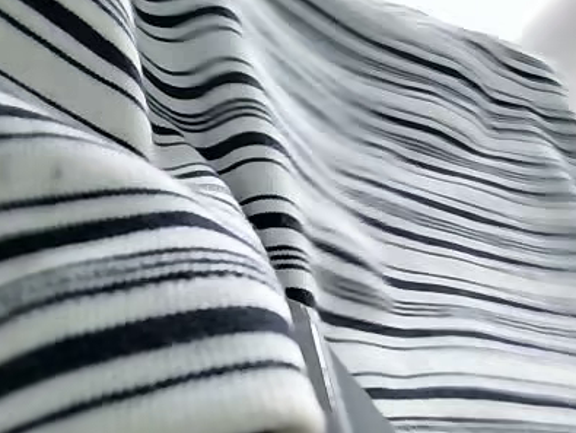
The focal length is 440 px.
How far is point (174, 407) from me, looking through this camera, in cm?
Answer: 5.8 centimetres.
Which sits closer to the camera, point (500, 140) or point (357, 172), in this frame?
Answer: Point (357, 172).
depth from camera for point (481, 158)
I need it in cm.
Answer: 21.8 centimetres.
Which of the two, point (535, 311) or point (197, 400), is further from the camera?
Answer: Point (535, 311).
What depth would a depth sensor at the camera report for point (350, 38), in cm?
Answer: 22.1 centimetres.
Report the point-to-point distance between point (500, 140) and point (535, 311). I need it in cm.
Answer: 9.3 centimetres.
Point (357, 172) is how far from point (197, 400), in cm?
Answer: 13.2 centimetres.
